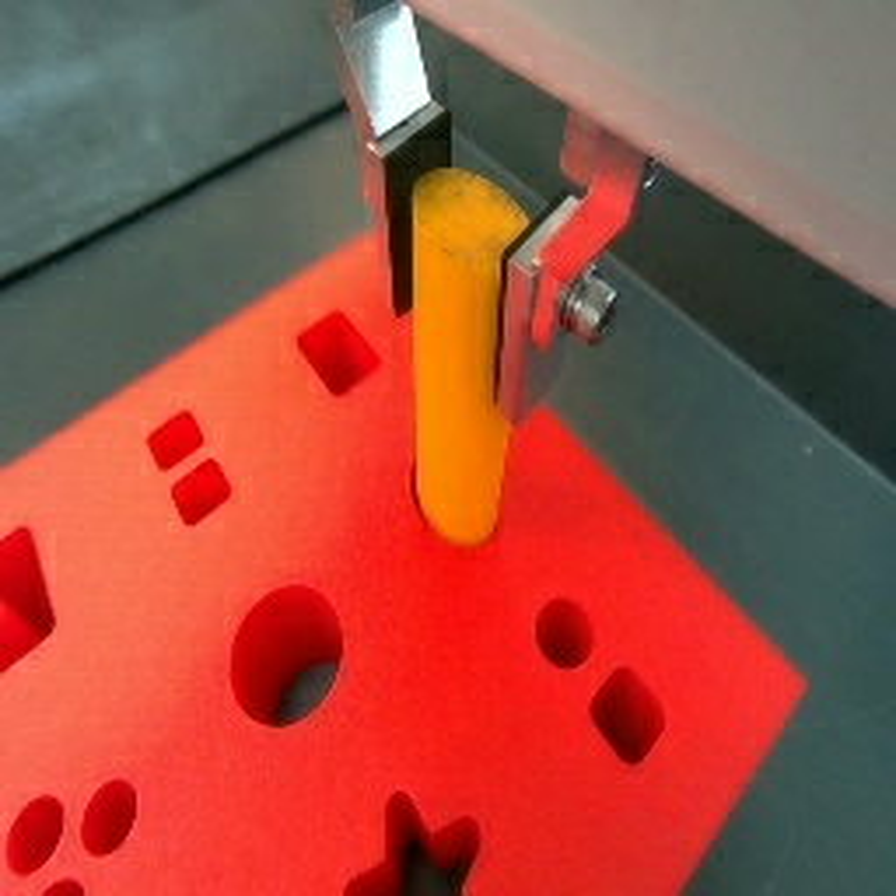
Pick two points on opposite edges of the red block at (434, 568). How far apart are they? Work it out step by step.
Physical size ≈ 22.5 cm
Endpoints: (43, 568), (698, 568)
Apparent size = 698 - 43 = 655 px
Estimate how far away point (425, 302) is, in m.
0.135
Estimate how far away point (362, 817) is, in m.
0.149
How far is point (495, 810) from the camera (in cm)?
15.0
